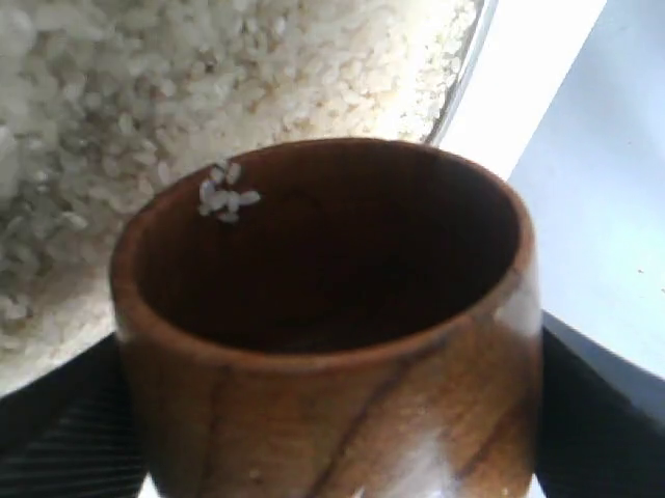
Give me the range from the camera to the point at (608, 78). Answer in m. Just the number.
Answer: 0.60
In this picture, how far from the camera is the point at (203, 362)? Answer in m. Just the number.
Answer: 0.06
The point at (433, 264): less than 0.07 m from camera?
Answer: No.
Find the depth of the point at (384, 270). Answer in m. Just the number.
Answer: 0.12
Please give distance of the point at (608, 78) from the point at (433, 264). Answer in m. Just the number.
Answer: 0.59
